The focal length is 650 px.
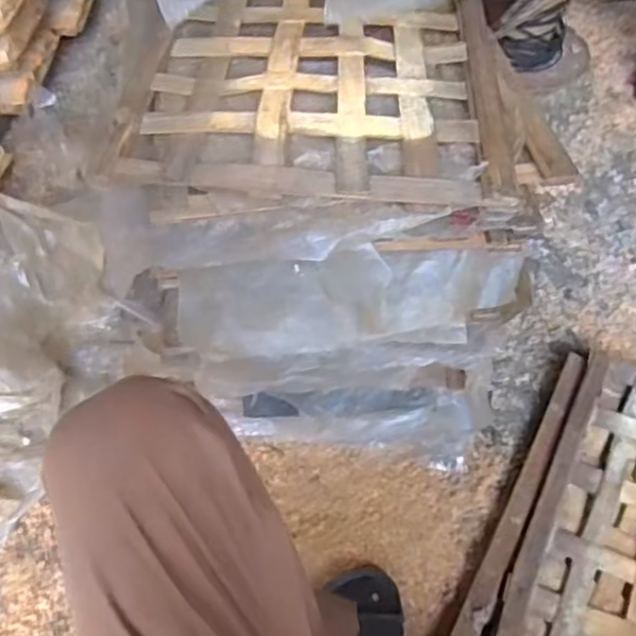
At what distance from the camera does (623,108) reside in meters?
1.251

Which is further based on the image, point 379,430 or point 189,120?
point 379,430

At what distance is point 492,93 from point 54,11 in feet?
3.064

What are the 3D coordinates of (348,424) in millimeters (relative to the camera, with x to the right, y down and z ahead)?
(34, 122, 745)

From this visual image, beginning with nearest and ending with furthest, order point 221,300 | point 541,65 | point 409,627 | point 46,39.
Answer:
point 221,300 → point 409,627 → point 46,39 → point 541,65

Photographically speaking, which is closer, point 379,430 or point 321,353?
point 321,353

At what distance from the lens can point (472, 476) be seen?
2.733 feet

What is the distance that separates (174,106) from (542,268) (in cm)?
68.0

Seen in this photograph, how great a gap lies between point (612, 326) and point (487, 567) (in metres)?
0.441

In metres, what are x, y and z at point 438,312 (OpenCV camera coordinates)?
(0.111, -0.005, 0.600)

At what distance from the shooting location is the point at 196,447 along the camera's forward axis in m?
0.385

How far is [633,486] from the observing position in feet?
2.601

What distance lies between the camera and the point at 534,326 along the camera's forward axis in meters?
0.992

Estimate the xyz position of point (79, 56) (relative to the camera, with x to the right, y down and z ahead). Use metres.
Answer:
(-0.466, -0.512, 1.257)

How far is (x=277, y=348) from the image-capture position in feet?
1.929

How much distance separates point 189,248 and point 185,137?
111mm

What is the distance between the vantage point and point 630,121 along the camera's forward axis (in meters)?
1.231

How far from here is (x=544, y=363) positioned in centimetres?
94.9

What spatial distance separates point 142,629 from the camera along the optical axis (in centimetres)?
36.9

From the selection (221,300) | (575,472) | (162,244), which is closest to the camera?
(162,244)

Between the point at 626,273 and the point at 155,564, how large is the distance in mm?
930

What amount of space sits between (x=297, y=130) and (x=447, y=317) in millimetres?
215

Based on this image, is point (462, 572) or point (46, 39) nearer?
point (462, 572)
